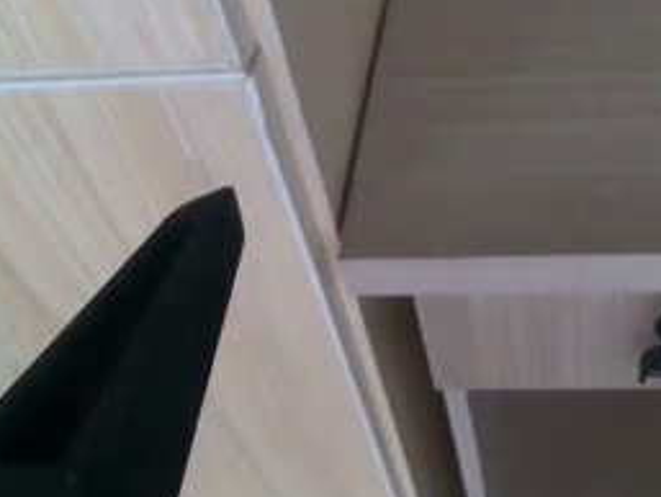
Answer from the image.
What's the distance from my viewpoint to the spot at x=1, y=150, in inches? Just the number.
14.6
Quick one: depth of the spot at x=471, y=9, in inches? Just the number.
19.4
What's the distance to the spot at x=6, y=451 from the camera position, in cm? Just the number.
9.0
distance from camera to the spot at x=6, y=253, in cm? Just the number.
42.8
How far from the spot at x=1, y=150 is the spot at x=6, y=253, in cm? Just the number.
7.3
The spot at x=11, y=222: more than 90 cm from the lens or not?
No.
